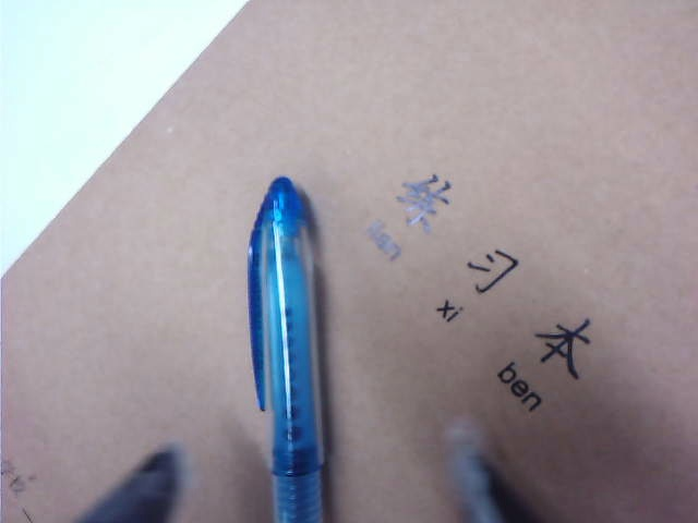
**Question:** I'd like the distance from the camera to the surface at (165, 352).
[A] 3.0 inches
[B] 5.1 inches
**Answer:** B

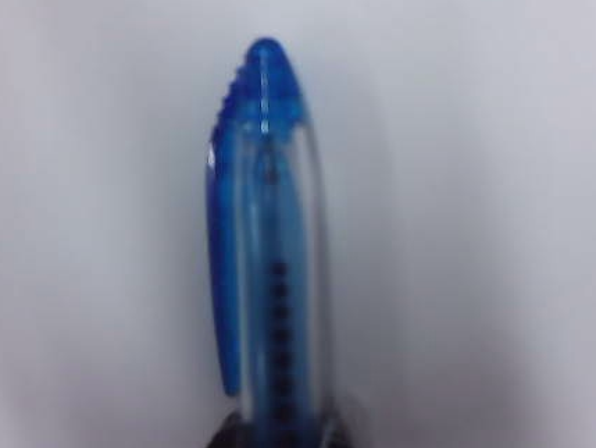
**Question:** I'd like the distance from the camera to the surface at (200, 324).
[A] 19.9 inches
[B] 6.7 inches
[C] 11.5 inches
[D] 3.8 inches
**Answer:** D

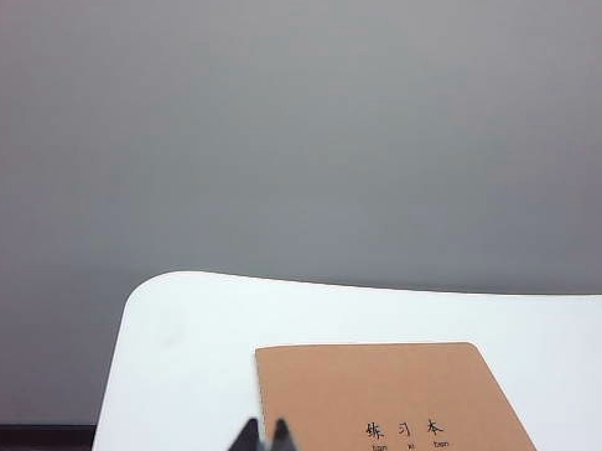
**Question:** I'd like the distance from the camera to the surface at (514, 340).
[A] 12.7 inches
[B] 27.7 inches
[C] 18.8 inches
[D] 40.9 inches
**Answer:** C

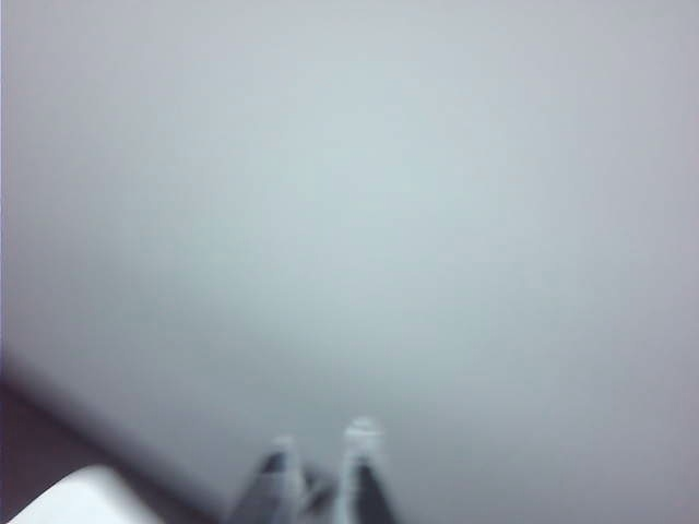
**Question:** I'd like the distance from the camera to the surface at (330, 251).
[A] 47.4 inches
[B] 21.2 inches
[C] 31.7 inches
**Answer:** C

